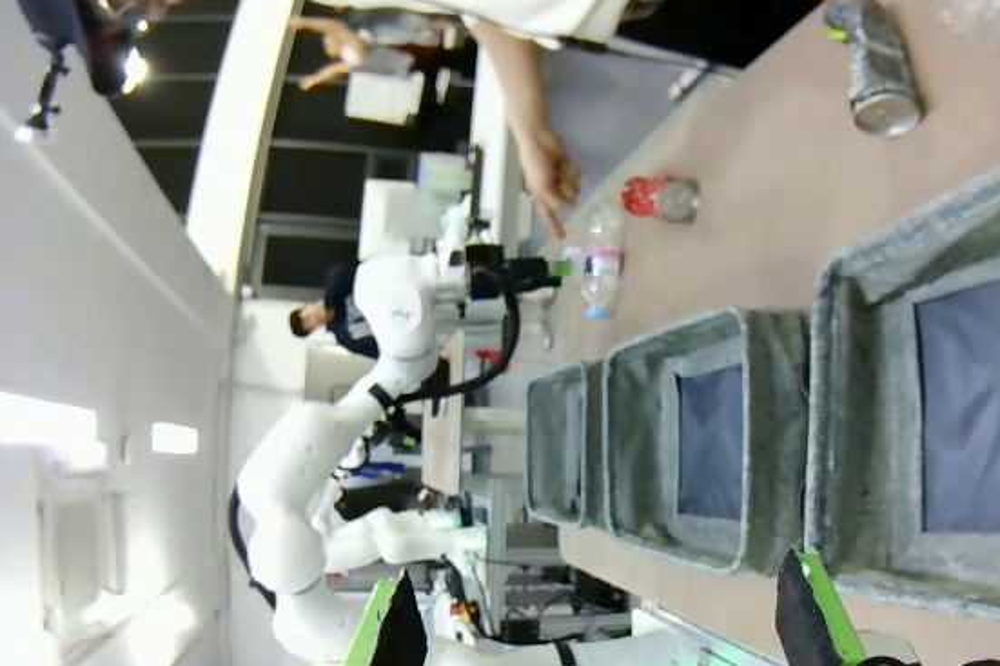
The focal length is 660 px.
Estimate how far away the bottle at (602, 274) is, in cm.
98.4
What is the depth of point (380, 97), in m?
4.217
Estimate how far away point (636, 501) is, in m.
0.761
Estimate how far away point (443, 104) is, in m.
4.977
